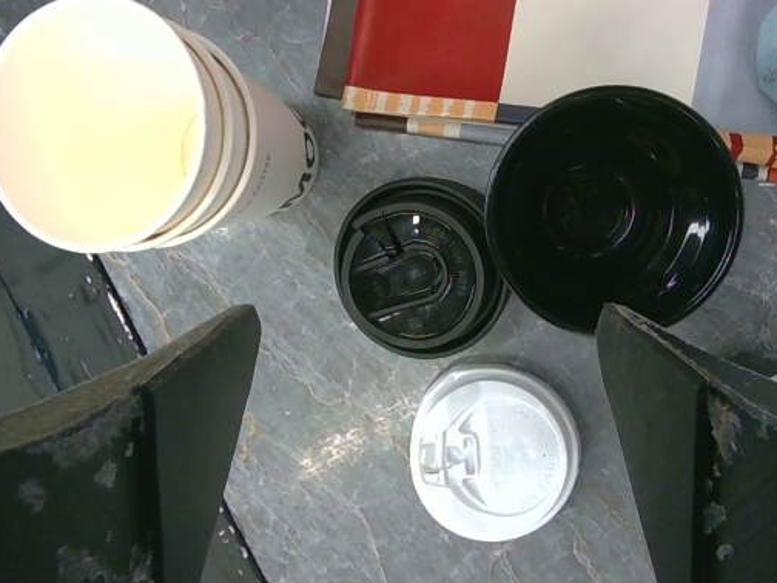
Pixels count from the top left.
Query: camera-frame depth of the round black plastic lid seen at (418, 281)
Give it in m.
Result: ~0.286 metres.
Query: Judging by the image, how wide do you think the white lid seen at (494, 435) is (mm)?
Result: ~87 millimetres.
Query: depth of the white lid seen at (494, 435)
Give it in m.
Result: ~0.311 metres.
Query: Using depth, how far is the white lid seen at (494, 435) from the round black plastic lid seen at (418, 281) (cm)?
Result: ~9.3 centimetres.
